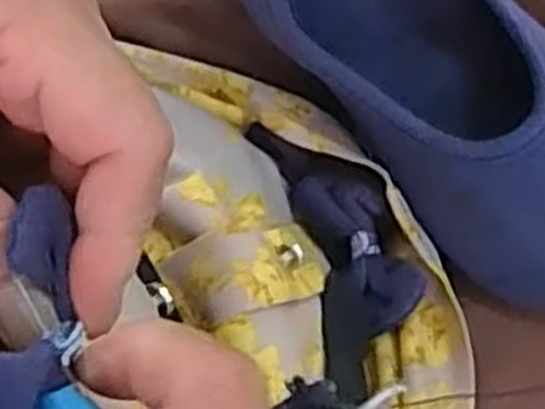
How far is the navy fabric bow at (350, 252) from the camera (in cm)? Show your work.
Edge pixels: (319, 167), (395, 329)
True size ≈ 7.4 cm
Size in the image = √((395 - 319)² + (329 - 167)²) = 179 px
Focal length ≈ 920 px
Depth = focal length × true size / size in the image = 920 × 7.4 / 179 = 38.0 cm
